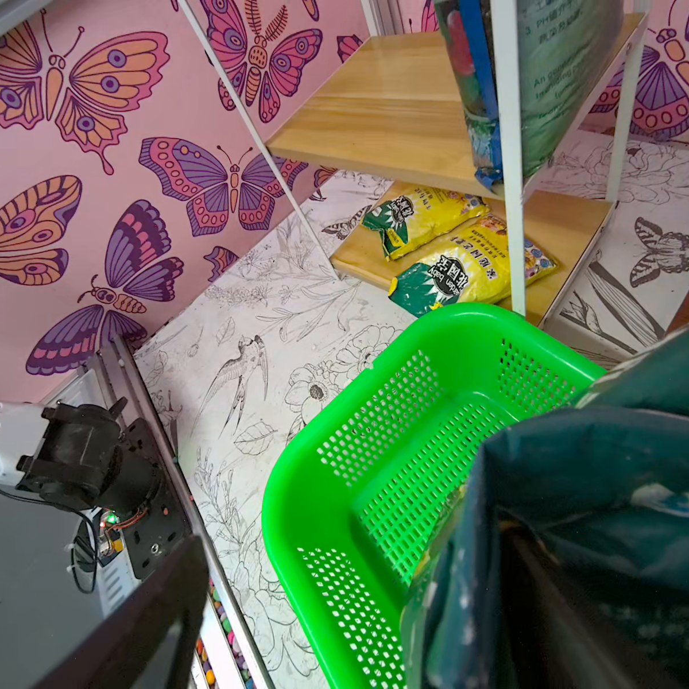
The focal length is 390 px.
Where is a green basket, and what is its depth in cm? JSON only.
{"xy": [475, 371], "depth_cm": 38.4}
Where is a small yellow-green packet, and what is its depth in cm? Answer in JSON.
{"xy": [417, 216], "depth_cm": 49.4}
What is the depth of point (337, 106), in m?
0.396
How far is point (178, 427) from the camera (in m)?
0.532
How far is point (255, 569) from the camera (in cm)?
39.2
